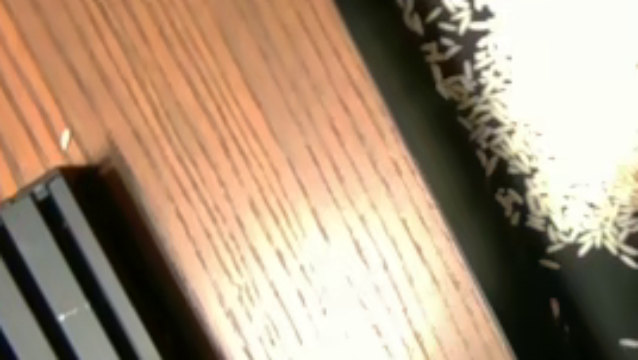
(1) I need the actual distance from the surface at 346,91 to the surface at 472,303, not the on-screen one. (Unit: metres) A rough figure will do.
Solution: Approx. 0.08m
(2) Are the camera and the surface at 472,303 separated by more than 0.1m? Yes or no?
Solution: Yes
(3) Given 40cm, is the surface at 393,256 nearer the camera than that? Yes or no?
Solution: Yes
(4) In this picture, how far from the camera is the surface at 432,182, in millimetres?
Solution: Approx. 218mm
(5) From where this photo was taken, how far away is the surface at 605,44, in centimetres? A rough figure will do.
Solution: Approx. 22cm
